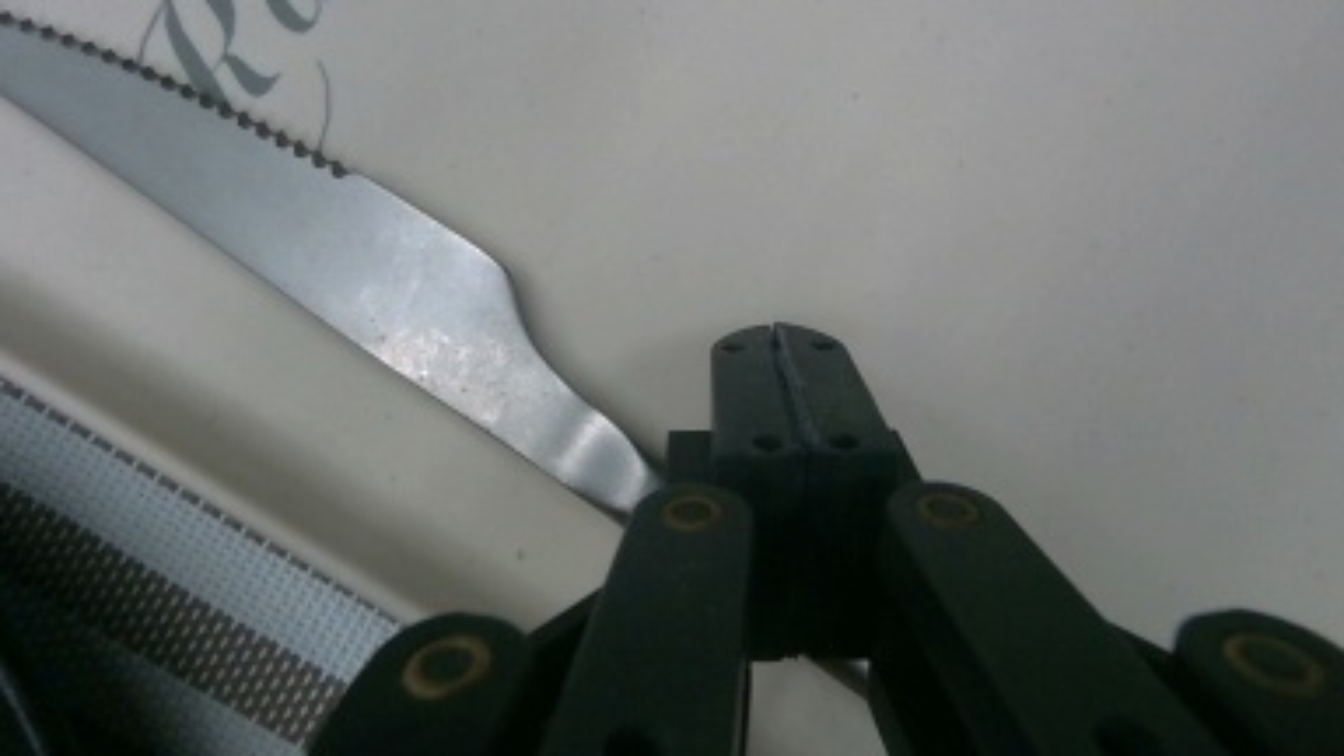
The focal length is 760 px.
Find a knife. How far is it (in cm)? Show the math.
Pixel: (330, 239)
Endpoints: (284, 293), (361, 176)
Size in the image = sqrt((361 - 284)^2 + (293 - 176)^2) = 140 px
Physical size ≈ 2.0 cm
Distance from the camera = focal length * physical size / size in the image = 760 * 2.0 / 140 = 10.9 cm
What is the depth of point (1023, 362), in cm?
11.5
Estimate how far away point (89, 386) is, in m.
0.105
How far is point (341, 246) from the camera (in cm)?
11.2
